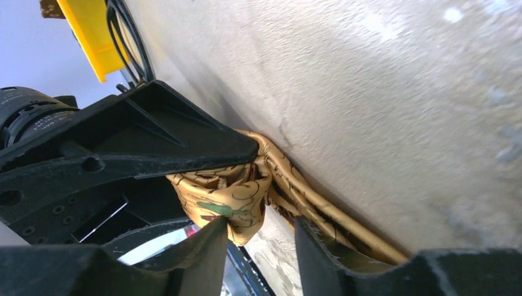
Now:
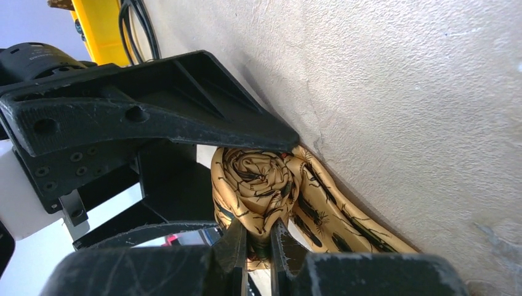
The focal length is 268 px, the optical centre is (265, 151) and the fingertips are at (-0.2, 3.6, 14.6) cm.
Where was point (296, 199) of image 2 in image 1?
[269, 187]
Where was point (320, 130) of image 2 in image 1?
[281, 113]
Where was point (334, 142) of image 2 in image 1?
[295, 125]
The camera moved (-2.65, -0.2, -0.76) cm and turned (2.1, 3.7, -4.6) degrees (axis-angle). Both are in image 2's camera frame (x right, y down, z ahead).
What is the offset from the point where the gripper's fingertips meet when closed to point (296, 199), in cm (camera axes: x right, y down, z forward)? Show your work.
Match in image 1: (269, 187)
Lens distortion: small
Corrected for the turn = (269, 187) rotated by (-2.1, -3.7, 4.6) degrees = (248, 197)
Shift in x = 248 - 296 = -48 px
Pixels from centre = 248 - 265 = -17 px
Depth = (focal length * move right - pixels from centre * move ahead) / shift = (268 * (-2.65) - (-17) * (-0.76)) / (-48) = (-710.2 - 12.92) / (-48) = -723.12 / (-48) = 15.1 cm
Right of the camera = (x - centre x) * depth / focal length = (296 - 265) * 15.1 / 268 = 1.7 cm
Down from the camera = (y - centre y) * depth / focal length = (199 - 151) * 15.1 / 268 = 2.7 cm
Offset = (right, down, depth) - fingertips = (1.7, 2.7, 15.1) - (-0.2, 3.6, 14.6) = (1.9, -0.9, 0.5) cm
Between the fingers? maybe
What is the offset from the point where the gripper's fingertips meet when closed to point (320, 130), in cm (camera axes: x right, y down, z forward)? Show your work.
Match in image 1: (281, 113)
Lens distortion: small
Corrected for the turn = (281, 113) rotated by (-2.1, -3.7, 4.6) degrees = (266, 124)
Shift in x = 266 - 320 = -54 px
Pixels from centre = 266 - 265 = 1 px
Depth = (focal length * move right - pixels from centre * move ahead) / shift = (268 * (-2.65) - 1 * (-0.76)) / (-54) = (-710.2 - (-0.76)) / (-54) = -709.44 / (-54) = 13.1 cm
Right of the camera = (x - centre x) * depth / focal length = (320 - 265) * 13.1 / 268 = 2.7 cm
Down from the camera = (y - centre y) * depth / focal length = (130 - 151) * 13.1 / 268 = -1.0 cm
Offset = (right, down, depth) - fingertips = (2.7, -1.0, 13.1) - (-0.2, 3.6, 14.6) = (2.9, -4.6, -1.5) cm
Between the fingers? no
